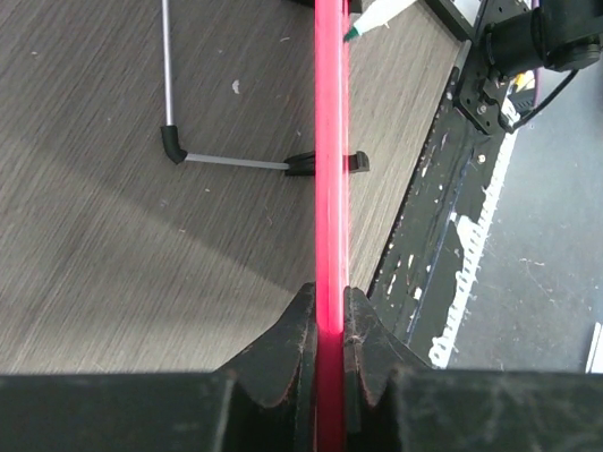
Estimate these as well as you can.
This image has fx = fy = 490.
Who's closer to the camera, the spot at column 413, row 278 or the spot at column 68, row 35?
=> the spot at column 68, row 35
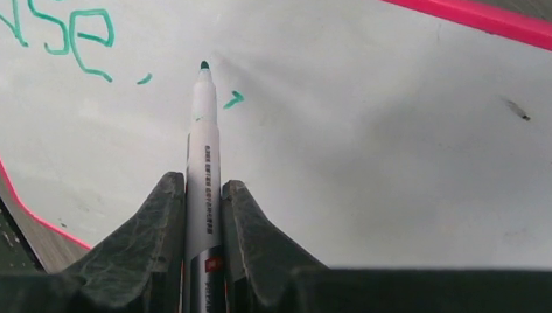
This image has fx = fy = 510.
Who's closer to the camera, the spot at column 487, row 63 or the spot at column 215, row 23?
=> the spot at column 487, row 63
